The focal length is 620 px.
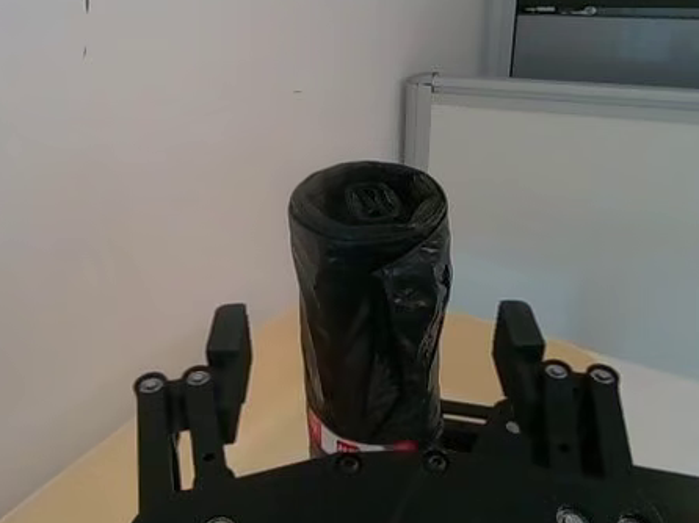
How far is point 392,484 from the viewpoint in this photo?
0.372ft

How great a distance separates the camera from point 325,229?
0.495 ft

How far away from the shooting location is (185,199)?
461 millimetres

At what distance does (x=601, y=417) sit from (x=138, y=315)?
0.376 m

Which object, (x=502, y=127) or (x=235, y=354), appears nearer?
(x=235, y=354)

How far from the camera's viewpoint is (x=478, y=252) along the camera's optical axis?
73.4 cm

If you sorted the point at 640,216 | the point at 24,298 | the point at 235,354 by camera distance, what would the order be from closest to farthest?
the point at 235,354, the point at 24,298, the point at 640,216

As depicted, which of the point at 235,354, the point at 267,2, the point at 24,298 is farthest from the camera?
the point at 267,2

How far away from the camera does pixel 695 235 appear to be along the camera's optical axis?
62.2 cm

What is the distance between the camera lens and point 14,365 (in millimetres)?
375

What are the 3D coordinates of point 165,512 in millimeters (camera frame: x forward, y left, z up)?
(112, 33, -46)

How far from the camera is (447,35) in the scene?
0.754 meters

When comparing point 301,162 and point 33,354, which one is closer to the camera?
point 33,354

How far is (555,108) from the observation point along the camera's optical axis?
0.645m

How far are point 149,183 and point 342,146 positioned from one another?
9.24 inches

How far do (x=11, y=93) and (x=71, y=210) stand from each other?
0.257 feet

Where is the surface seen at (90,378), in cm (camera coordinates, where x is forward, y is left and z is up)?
(42.7, 17.8, -8.0)

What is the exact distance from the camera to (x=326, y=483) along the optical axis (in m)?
0.115

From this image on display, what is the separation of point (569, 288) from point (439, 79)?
0.280 metres

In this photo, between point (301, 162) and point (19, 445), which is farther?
point (301, 162)

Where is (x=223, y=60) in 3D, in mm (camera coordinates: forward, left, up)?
(451, 91, 146)

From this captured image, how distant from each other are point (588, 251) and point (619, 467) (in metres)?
0.581

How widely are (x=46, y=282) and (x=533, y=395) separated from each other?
1.071 ft
